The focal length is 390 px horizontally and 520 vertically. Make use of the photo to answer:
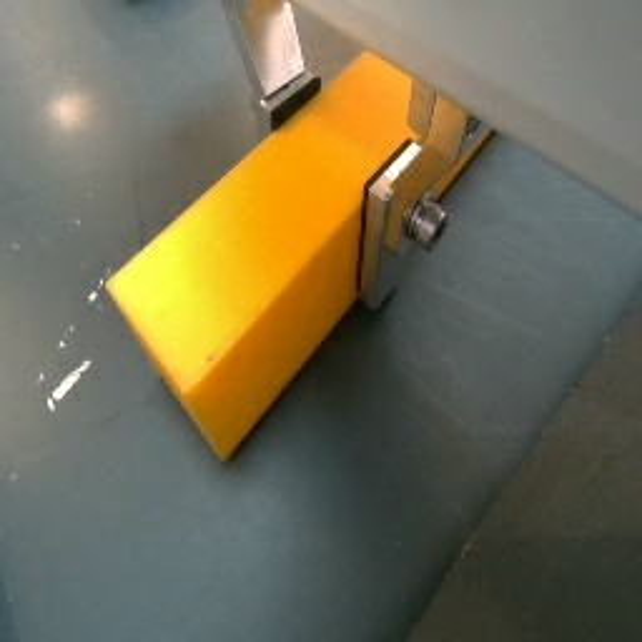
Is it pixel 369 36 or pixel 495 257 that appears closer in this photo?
pixel 369 36

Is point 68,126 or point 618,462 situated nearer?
point 618,462

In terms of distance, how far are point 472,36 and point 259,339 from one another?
2.72 inches

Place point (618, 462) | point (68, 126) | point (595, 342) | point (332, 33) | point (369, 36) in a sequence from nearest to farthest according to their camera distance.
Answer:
1. point (369, 36)
2. point (618, 462)
3. point (595, 342)
4. point (68, 126)
5. point (332, 33)

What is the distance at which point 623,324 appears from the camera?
131mm

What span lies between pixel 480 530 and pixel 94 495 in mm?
117

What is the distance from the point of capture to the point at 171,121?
19.3 centimetres

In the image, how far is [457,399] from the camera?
0.133 meters

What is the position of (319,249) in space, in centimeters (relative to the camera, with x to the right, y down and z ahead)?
(0.2, -1.4, 10.6)

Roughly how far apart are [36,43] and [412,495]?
0.880 feet

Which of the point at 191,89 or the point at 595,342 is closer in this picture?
the point at 595,342

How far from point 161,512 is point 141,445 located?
0.062 feet

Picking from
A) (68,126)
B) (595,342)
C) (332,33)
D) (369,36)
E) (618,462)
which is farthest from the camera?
(332,33)

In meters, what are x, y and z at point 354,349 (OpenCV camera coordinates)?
(0.015, 0.008, 0.141)

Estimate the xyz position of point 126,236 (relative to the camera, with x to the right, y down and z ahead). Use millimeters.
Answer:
(-79, -27, 164)

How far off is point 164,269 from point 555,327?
0.135 m

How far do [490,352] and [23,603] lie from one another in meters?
0.158

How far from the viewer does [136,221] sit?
16.8 centimetres

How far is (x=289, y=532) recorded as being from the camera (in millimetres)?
118

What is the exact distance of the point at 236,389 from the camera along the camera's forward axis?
0.105 meters

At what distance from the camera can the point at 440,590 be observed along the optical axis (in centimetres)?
10.2

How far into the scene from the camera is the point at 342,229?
110mm

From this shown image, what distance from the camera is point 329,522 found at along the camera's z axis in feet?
0.388
